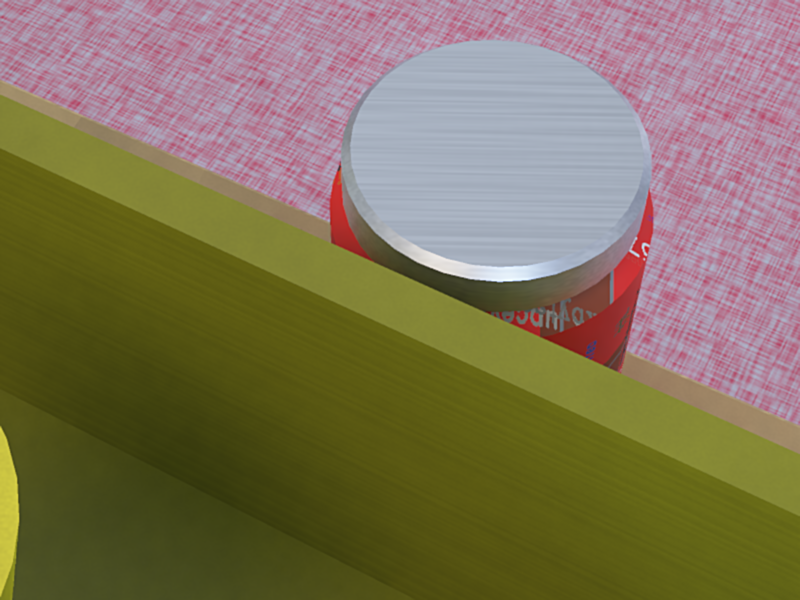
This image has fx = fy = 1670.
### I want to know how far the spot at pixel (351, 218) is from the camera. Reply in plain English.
That's 0.351 m.

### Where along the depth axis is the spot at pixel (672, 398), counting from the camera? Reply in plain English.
0.312 m or so.

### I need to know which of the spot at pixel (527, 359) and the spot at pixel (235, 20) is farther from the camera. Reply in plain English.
It would be the spot at pixel (235, 20).

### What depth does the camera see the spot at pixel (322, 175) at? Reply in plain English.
Approximately 1.575 m.

